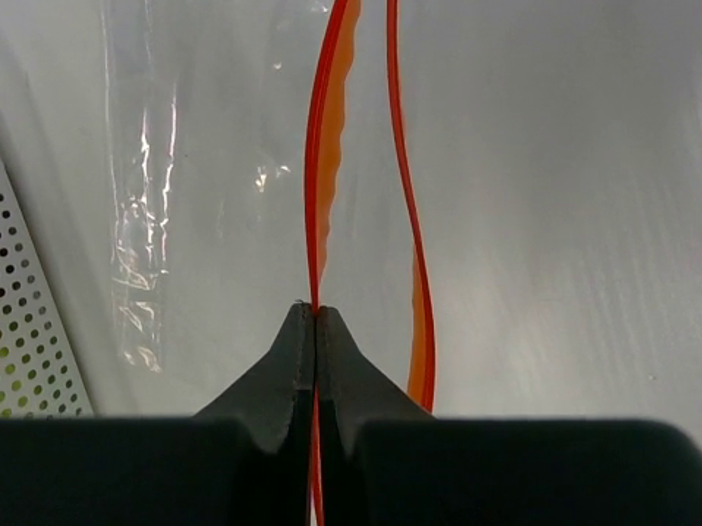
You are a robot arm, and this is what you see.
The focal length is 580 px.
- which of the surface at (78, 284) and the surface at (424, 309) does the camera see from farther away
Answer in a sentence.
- In terms of distance to the camera, between the surface at (78, 284) and the surface at (424, 309) the larger belongs to the surface at (78, 284).
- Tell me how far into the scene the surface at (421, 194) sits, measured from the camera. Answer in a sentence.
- As far as I can tell, the surface at (421, 194) is 23.4 centimetres from the camera.
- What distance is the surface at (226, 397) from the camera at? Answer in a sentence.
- The surface at (226, 397) is at a depth of 8.9 centimetres.
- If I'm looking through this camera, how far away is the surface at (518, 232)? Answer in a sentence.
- The scene depth at the surface at (518, 232) is 22.2 centimetres.
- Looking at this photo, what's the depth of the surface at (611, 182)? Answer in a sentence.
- The surface at (611, 182) sits 20.0 centimetres from the camera.
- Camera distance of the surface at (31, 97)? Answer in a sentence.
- The distance from the camera to the surface at (31, 97) is 32.4 centimetres.
